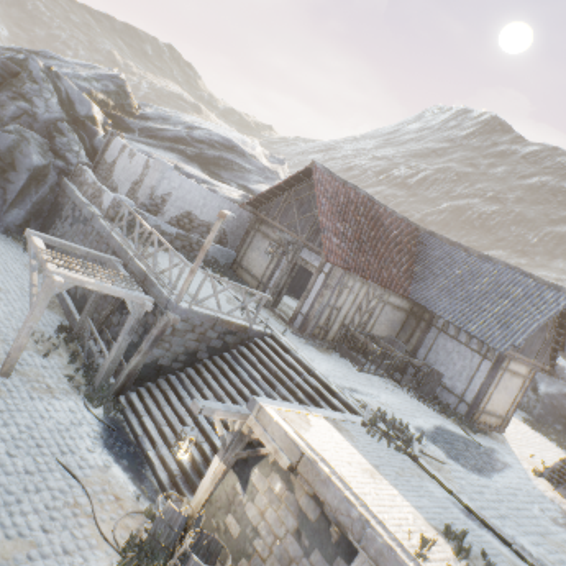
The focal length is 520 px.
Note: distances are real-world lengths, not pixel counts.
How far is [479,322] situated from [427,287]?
2725mm

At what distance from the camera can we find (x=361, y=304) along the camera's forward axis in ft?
69.0

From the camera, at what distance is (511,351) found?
20.4 metres

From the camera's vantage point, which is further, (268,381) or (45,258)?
(268,381)

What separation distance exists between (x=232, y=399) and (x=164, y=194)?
985cm

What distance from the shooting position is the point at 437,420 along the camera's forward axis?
745 inches

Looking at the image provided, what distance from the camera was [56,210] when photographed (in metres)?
24.0

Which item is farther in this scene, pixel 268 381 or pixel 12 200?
pixel 12 200

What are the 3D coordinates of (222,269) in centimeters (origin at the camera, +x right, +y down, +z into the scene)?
(-271, -70, 2301)

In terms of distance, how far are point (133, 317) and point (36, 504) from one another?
5.55m

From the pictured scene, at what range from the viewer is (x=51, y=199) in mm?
24739

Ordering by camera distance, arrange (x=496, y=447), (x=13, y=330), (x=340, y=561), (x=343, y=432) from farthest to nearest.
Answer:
(x=496, y=447) > (x=13, y=330) > (x=343, y=432) > (x=340, y=561)

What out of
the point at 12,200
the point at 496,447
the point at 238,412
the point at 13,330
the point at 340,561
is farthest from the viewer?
the point at 12,200

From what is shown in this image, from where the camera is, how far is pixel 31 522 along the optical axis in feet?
33.4

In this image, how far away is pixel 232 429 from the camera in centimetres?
1192

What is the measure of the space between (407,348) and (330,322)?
4.37m

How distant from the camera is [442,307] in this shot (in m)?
21.6

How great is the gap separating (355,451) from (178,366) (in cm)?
633

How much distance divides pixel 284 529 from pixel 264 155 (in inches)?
1317

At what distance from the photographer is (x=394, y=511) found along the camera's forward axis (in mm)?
10773

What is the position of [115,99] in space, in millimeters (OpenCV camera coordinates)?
(-11665, -12811, 34173)

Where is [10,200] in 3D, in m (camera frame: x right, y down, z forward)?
(-12.82, -3.89, 23.44)

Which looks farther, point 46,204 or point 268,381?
point 46,204
